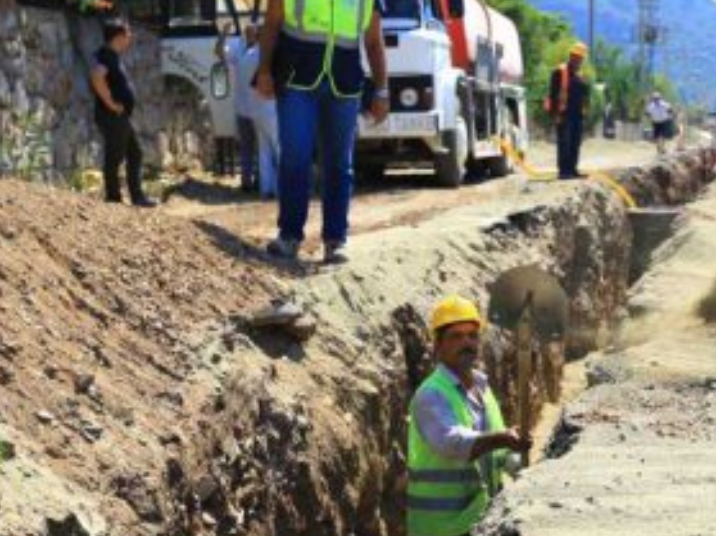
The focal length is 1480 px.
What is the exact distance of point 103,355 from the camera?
5434 mm

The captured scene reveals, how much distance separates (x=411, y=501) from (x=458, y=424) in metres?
0.49

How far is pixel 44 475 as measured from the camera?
14.1ft

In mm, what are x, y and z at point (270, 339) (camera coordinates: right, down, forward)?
(-369, 309, 6435)

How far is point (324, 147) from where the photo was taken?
7.71 metres

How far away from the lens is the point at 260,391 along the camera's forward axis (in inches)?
230

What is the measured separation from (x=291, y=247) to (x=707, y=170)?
890 inches

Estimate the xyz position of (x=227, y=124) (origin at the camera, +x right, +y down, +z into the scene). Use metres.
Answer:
(-1.33, -1.48, 15.72)

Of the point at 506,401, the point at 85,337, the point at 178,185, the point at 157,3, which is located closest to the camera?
the point at 85,337

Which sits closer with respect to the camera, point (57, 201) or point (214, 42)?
point (57, 201)

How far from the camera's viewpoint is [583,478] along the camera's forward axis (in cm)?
599

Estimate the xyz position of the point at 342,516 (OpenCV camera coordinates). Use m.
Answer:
(-0.06, 1.04, 6.19)

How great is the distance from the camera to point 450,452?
532 cm

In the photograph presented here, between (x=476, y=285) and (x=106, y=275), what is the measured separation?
11.5 feet

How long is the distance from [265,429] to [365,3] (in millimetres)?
2606

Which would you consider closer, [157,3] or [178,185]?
[178,185]

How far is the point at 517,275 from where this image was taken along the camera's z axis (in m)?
9.99

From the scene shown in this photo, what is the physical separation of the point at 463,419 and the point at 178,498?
3.62 ft

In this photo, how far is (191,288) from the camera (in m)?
6.54

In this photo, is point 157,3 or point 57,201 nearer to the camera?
point 57,201

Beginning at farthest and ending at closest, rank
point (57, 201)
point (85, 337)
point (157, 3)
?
point (157, 3) → point (57, 201) → point (85, 337)

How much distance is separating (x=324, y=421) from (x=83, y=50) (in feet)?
37.0

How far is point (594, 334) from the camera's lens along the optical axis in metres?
12.8
